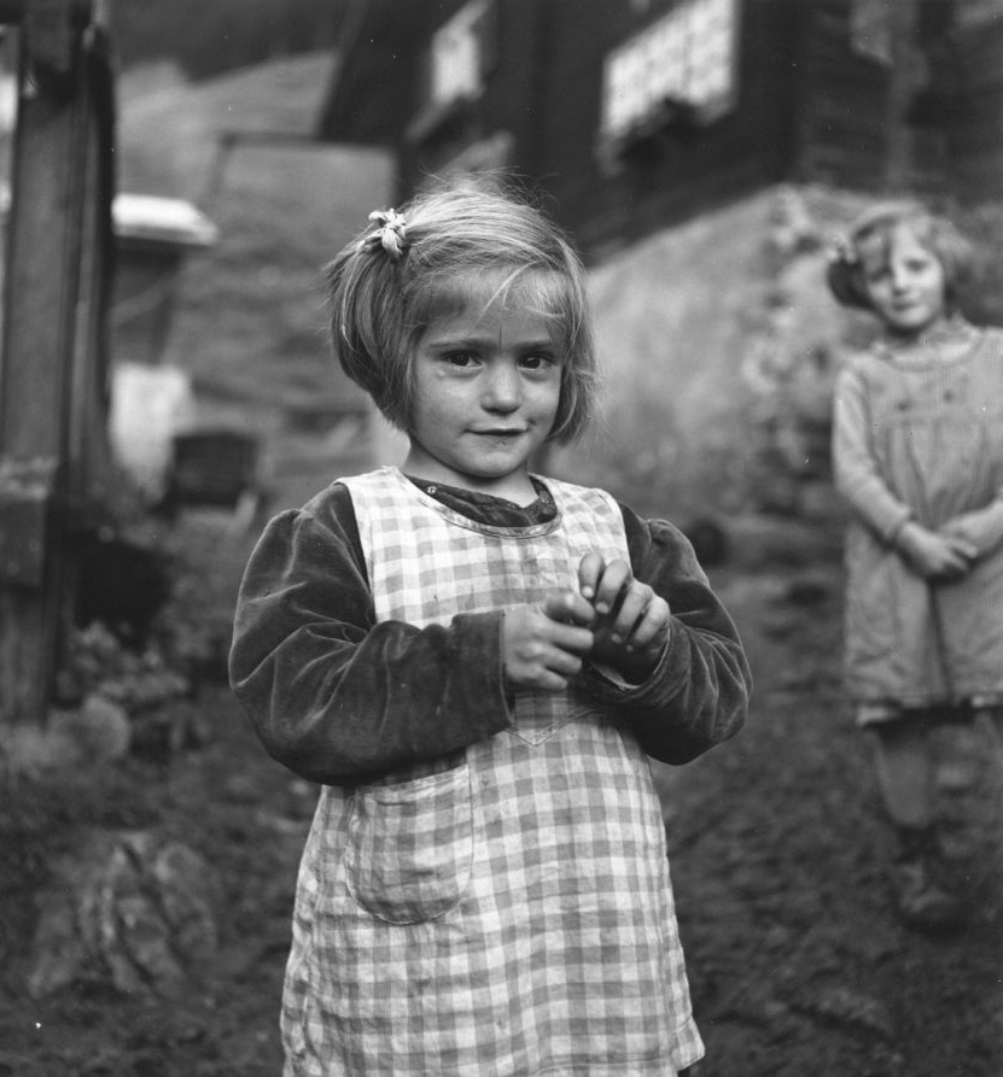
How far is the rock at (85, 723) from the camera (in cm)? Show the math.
Edges: (48, 727), (131, 727)
Physical span ≈ 24.4 cm
Span in the image = 131 - 48 = 83 px
Focal length ≈ 1270 px
Depth = focal length × physical span / span in the image = 1270 × 24.4 / 83 = 373.3 cm
